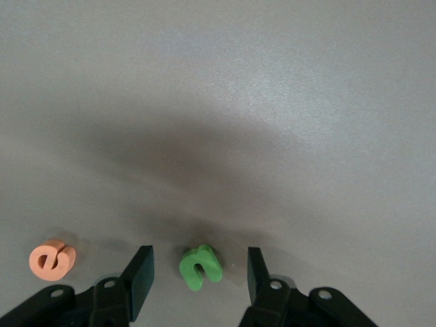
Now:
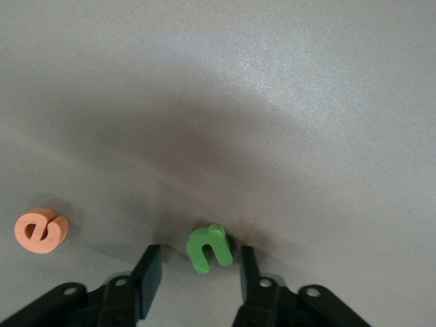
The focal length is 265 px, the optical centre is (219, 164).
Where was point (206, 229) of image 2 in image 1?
[196, 249]
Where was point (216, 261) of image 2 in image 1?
[207, 279]
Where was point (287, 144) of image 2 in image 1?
[260, 170]
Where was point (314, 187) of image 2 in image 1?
[288, 206]
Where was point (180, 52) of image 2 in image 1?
[162, 101]
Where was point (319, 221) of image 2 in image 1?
[296, 236]
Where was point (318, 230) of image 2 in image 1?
[296, 244]
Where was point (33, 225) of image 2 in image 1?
[45, 256]
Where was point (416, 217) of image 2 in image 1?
[383, 227]
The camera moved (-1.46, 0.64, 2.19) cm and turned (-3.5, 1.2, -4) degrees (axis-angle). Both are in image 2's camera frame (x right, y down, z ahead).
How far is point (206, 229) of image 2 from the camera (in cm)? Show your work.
Match in image 1: (196, 249)
Lens distortion: small
Without the rotation = (196, 249) rotated by (3.5, -1.2, 4) degrees = (186, 230)
Disparity in x = 186 - 206 = -20 px
Pixels from centre = 186 - 219 = -33 px
Depth = (focal length * move right - pixels from centre * move ahead) / disparity = (265 * (-1.46) - (-33) * 2.19) / (-20) = (-386.9 - (-72.27)) / (-20) = -314.63 / (-20) = 15.7 cm
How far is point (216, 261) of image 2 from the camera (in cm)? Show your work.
Match in image 1: (207, 279)
Lens distortion: small
Without the rotation = (207, 279) rotated by (3.5, -1.2, 4) degrees = (195, 259)
Disparity in x = 195 - 216 = -21 px
Pixels from centre = 195 - 219 = -24 px
Depth = (focal length * move right - pixels from centre * move ahead) / disparity = (265 * (-1.46) - (-24) * 2.19) / (-21) = (-386.9 - (-52.56)) / (-21) = -334.34 / (-21) = 15.9 cm
